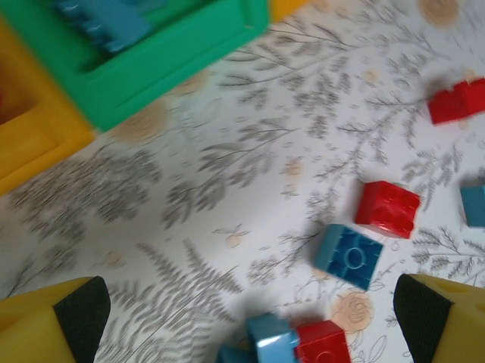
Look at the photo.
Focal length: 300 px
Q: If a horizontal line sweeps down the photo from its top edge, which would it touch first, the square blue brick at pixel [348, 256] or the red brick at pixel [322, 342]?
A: The square blue brick
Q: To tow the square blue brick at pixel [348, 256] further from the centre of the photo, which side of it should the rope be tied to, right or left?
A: Right
